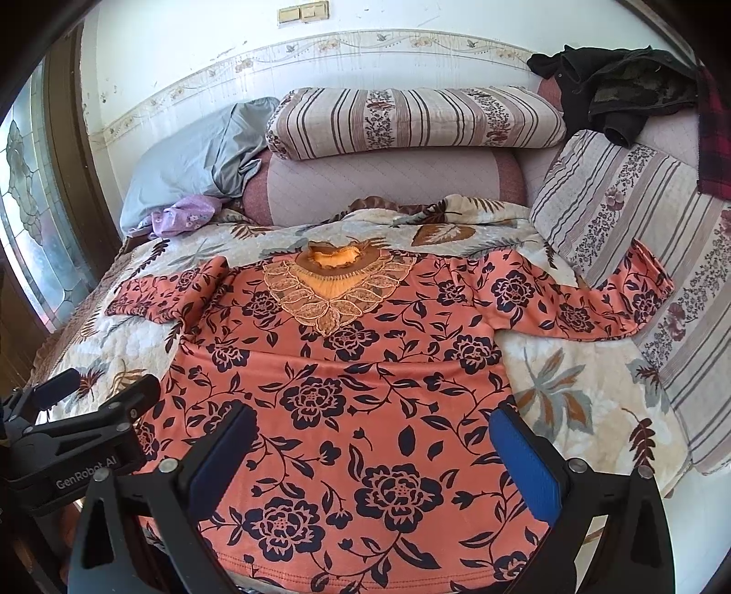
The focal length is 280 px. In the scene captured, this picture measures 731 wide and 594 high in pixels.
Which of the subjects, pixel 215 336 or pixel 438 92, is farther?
pixel 438 92

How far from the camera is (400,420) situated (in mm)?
287

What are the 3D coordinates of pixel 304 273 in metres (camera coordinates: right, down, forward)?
(-0.118, -0.084, 0.493)

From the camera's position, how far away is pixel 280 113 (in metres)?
0.514

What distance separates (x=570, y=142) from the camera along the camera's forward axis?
0.467 metres

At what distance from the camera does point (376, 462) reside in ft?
0.829

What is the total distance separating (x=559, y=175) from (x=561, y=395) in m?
0.546

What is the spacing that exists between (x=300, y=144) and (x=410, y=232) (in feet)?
1.112

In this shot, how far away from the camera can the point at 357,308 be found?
0.427 metres

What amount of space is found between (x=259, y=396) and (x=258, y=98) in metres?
0.972

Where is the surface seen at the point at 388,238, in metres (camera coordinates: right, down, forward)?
(0.039, -0.176, 0.588)

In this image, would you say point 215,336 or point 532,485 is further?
point 215,336

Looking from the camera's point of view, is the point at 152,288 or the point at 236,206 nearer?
the point at 152,288

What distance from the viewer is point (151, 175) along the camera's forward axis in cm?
65.7

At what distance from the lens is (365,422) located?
28.7 cm

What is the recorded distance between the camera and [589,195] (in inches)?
16.84

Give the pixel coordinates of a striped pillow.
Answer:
(640, 220)

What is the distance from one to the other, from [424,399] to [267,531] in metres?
0.221
